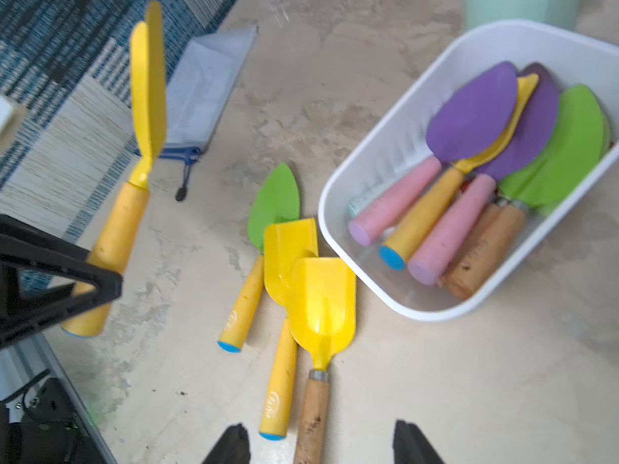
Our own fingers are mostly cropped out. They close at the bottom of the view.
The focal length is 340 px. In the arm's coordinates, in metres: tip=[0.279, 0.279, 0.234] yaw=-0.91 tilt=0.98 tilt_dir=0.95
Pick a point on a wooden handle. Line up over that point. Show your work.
Wooden handle: at (483, 258)
Spot straight below the gripper: (423, 440)
Offset right in the image ≈ 0.065 m
Offset up in the image ≈ 0.113 m
Image right, in the arm's axes = (cos(yaw), sin(yaw)) = (cos(-0.91), sin(-0.91)) = (0.614, -0.790)
Image up, in the arm's axes = (-sin(yaw), cos(yaw)) = (0.790, 0.614)
Move = offset right × image right + offset up × image up = 0.065 × (0.614, -0.790) + 0.113 × (0.790, 0.614) = (0.129, 0.018) m
New position = tip + move = (0.279, 0.279) + (0.129, 0.018) = (0.408, 0.297) m
Length of the move = √(0.129² + 0.018²) = 0.130 m
Lined up to begin with (within 0.02 m)? 0.130 ≥ 0.02, so no
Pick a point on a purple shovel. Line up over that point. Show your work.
Purple shovel: at (470, 120)
Spot straight below the gripper: (423, 440)
Offset right in the image ≈ 0.080 m
Offset up in the image ≈ 0.249 m
Image right, in the arm's axes = (cos(yaw), sin(yaw)) = (cos(-0.91), sin(-0.91)) = (0.614, -0.790)
Image up, in the arm's axes = (-sin(yaw), cos(yaw)) = (0.790, 0.614)
Move = offset right × image right + offset up × image up = 0.080 × (0.614, -0.790) + 0.249 × (0.790, 0.614) = (0.246, 0.090) m
New position = tip + move = (0.279, 0.279) + (0.246, 0.090) = (0.525, 0.369) m
Length of the move = √(0.246² + 0.090²) = 0.262 m
Lined up to begin with (within 0.02 m)? 0.262 ≥ 0.02, so no
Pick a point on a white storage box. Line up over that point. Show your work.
White storage box: at (581, 59)
Spot straight below the gripper: (423, 440)
Offset right in the image ≈ 0.164 m
Offset up in the image ≈ 0.256 m
Image right, in the arm's axes = (cos(yaw), sin(yaw)) = (cos(-0.91), sin(-0.91)) = (0.614, -0.790)
Image up, in the arm's axes = (-sin(yaw), cos(yaw)) = (0.790, 0.614)
Move = offset right × image right + offset up × image up = 0.164 × (0.614, -0.790) + 0.256 × (0.790, 0.614) = (0.303, 0.028) m
New position = tip + move = (0.279, 0.279) + (0.303, 0.028) = (0.582, 0.307) m
Length of the move = √(0.303² + 0.028²) = 0.304 m
Lined up to begin with (within 0.02 m)? 0.304 ≥ 0.02, so no
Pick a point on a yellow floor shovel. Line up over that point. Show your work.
Yellow floor shovel: at (322, 277)
Spot straight below the gripper: (423, 440)
Offset right in the image ≈ -0.077 m
Offset up in the image ≈ 0.135 m
Image right, in the arm's axes = (cos(yaw), sin(yaw)) = (cos(-0.91), sin(-0.91)) = (0.614, -0.790)
Image up, in the arm's axes = (-sin(yaw), cos(yaw)) = (0.790, 0.614)
Move = offset right × image right + offset up × image up = -0.077 × (0.614, -0.790) + 0.135 × (0.790, 0.614) = (0.059, 0.144) m
New position = tip + move = (0.279, 0.279) + (0.059, 0.144) = (0.338, 0.423) m
Length of the move = √(0.059² + 0.144²) = 0.156 m
Lined up to begin with (within 0.02 m)? 0.156 ≥ 0.02, so no
